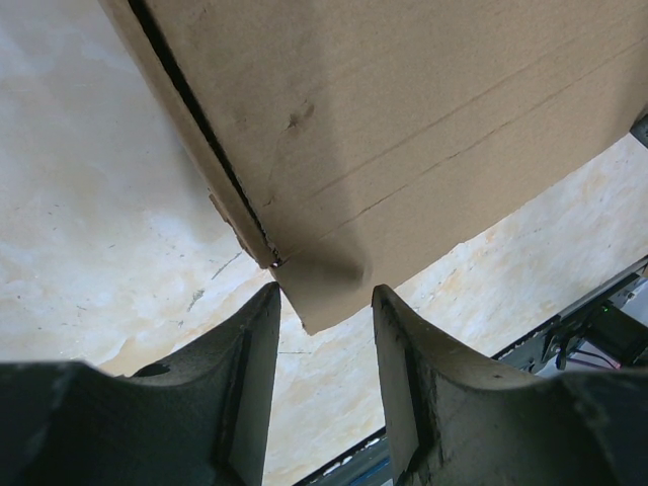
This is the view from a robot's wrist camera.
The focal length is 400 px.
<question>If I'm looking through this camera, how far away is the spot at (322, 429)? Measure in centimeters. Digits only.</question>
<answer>34.0</answer>
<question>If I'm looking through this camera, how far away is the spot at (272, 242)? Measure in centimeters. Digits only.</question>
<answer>12.7</answer>
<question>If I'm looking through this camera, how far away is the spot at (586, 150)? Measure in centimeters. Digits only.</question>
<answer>18.5</answer>
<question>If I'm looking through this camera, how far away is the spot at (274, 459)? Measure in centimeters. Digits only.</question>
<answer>32.4</answer>
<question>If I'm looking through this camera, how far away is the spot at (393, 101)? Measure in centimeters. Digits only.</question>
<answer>11.9</answer>
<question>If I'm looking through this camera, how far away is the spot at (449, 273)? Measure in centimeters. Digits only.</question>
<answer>30.6</answer>
